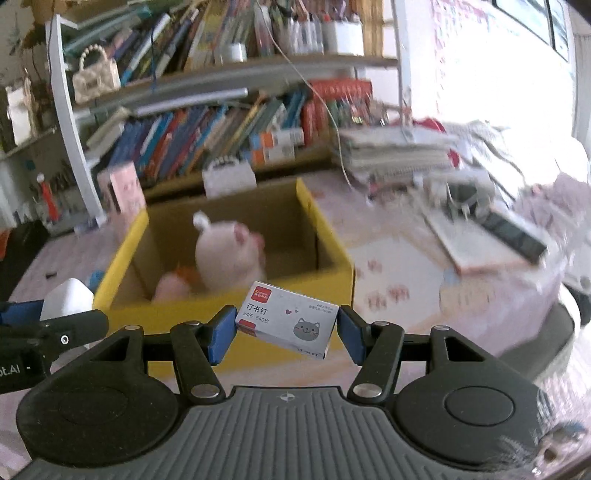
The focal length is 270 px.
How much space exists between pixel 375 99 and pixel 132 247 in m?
0.804

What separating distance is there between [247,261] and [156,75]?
24.47 inches

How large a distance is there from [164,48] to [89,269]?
0.578 metres

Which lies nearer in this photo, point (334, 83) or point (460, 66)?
point (334, 83)

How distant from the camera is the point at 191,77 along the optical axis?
0.585m

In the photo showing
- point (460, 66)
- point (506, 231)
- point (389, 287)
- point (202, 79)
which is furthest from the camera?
point (460, 66)

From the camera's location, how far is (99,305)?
21.4cm

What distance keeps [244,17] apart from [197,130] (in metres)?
0.355

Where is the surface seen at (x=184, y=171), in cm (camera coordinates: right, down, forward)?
(-28.8, -21.2, 74.4)

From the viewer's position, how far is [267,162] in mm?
739

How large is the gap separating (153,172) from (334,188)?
503 mm

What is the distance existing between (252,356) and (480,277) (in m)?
0.347

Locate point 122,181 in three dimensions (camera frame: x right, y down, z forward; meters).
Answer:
(-0.307, -0.122, 0.449)

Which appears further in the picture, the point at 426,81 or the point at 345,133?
the point at 426,81

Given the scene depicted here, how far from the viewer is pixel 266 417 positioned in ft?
0.160

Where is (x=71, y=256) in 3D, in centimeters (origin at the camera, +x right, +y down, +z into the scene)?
(-51.3, 2.8, 51.8)

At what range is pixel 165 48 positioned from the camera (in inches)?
21.28

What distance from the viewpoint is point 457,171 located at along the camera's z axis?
540mm

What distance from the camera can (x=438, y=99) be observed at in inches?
41.32

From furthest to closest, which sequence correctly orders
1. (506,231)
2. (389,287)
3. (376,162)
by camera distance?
1. (376,162)
2. (506,231)
3. (389,287)

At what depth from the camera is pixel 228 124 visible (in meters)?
0.710

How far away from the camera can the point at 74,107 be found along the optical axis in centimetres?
48.6

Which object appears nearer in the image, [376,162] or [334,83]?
[376,162]
